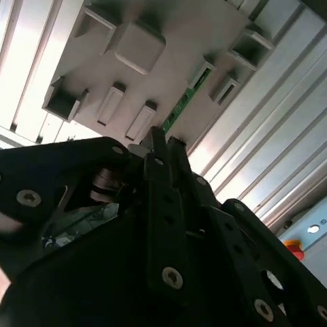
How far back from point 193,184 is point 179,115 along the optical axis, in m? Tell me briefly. Roughly 0.234 m farther from the camera.
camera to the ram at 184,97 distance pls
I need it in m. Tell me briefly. 0.338 m.
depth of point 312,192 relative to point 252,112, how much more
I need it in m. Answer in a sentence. It's 0.071 m deeper.
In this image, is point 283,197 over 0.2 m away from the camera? Yes
